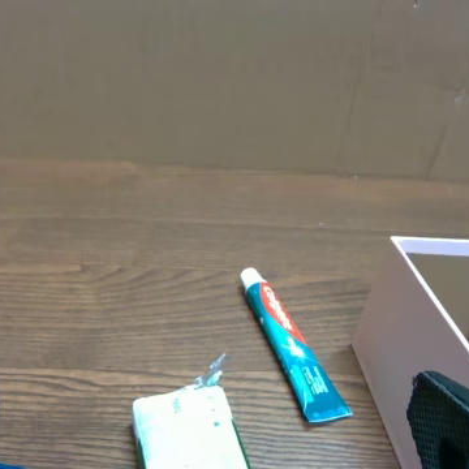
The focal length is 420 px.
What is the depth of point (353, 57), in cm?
53.7
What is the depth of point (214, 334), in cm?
33.6
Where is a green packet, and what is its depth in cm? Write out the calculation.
Position in the image: (183, 418)
Edge pixels: (133, 427), (236, 427)
Size in pixels = 236 - 133 = 103 px
Real size ~ 5.8 cm
Depth = focal length * real size / size in pixels = 420 * 5.8 / 103 = 23.7 cm
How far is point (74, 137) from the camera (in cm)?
58.0
